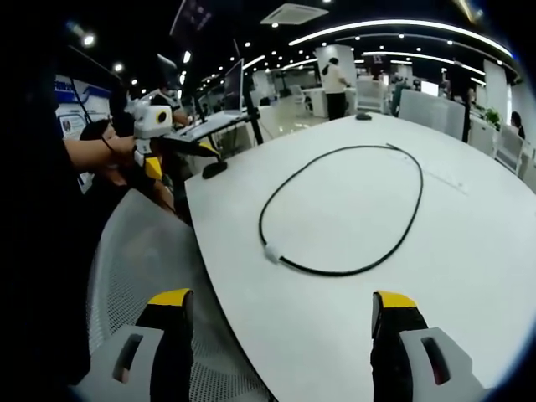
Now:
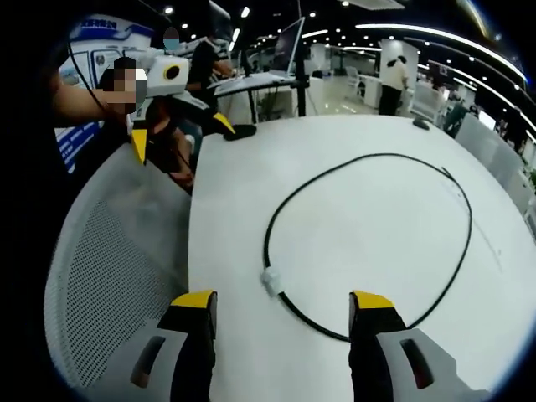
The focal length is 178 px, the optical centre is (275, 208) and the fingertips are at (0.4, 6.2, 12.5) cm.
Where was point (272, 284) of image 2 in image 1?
[273, 253]
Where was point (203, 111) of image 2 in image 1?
[190, 143]
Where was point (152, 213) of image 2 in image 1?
[163, 250]
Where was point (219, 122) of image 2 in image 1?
[206, 149]
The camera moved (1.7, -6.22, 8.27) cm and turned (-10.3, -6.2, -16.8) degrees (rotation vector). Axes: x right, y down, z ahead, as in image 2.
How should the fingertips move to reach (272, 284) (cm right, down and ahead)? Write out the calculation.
In image 1: (273, 253)
Lens distortion: too large to triangulate
Estimated depth ≈ 18.3 cm
Right of the camera ≈ -0.4 cm
Down from the camera ≈ 8.4 cm
Offset = (right, down, depth) - fingertips = (-0.4, 8.4, 18.3) - (0.4, 6.2, 12.5) = (-0.8, 2.2, 5.8) cm
Between the fingers? no
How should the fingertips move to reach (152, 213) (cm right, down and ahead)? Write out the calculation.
In image 1: (163, 250)
Lens distortion: too large to triangulate
Estimated depth ≈ 24.6 cm
Right of the camera ≈ -20.9 cm
Down from the camera ≈ 0.8 cm
Offset = (right, down, depth) - fingertips = (-20.9, 0.8, 24.6) - (0.4, 6.2, 12.5) = (-21.3, -5.4, 12.1) cm
Between the fingers? no
